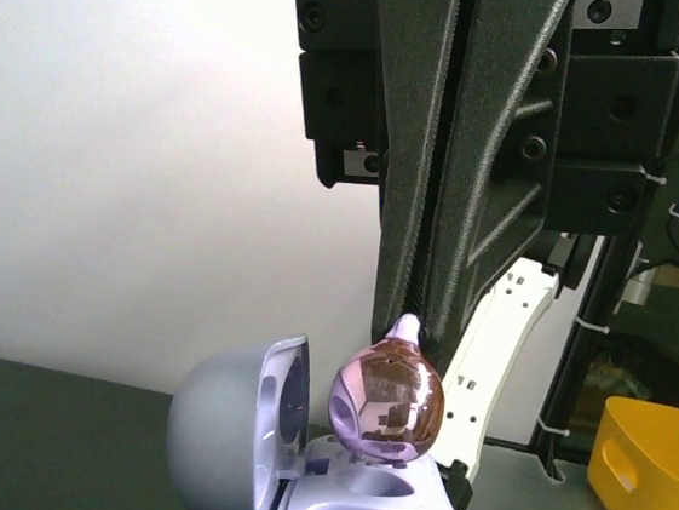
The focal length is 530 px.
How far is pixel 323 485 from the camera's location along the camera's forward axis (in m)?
0.076

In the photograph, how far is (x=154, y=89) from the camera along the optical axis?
624 mm

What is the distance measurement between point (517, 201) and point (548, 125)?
21 millimetres

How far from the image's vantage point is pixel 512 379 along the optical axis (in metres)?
0.730

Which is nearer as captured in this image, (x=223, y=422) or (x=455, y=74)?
(x=223, y=422)

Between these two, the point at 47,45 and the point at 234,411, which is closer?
the point at 234,411

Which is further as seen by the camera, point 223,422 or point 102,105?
point 102,105

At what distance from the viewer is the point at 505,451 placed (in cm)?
73.3

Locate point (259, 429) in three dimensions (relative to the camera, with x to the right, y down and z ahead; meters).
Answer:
(-0.011, 0.023, 0.070)

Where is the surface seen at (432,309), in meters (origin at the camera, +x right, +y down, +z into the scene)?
(0.017, 0.010, 0.096)

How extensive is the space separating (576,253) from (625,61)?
0.353 m

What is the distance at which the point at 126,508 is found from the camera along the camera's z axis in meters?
0.489

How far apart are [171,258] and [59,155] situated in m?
0.177

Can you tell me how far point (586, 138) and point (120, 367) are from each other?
68.7cm

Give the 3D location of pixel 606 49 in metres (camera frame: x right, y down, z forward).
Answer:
(0.072, -0.056, 0.139)

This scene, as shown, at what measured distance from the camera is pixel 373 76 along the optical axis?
0.151m

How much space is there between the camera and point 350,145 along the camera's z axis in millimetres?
169

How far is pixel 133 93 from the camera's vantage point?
0.626 m

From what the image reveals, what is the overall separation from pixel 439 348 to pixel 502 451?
72.3 cm

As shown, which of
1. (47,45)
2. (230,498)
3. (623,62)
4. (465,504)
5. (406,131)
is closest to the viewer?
(230,498)

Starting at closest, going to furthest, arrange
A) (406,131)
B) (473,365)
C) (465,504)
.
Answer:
(406,131), (465,504), (473,365)

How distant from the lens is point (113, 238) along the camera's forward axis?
0.664 m

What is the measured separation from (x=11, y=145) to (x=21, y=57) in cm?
10.3
